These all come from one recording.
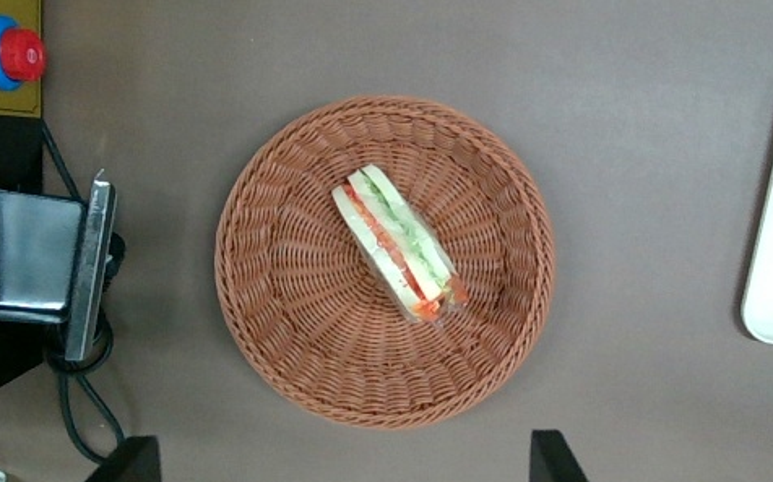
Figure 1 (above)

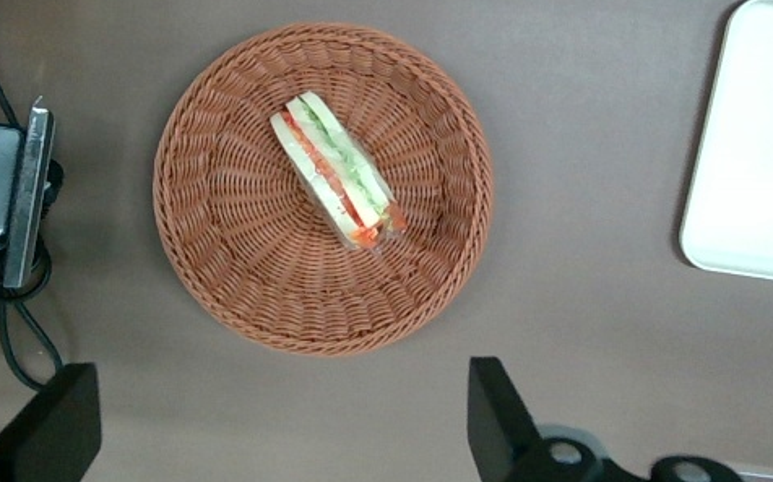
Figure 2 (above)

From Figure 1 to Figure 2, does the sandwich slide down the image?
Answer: No.
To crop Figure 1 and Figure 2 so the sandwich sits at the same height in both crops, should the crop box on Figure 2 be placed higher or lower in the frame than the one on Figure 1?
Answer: Higher.
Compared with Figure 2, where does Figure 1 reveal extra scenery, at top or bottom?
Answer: Top.
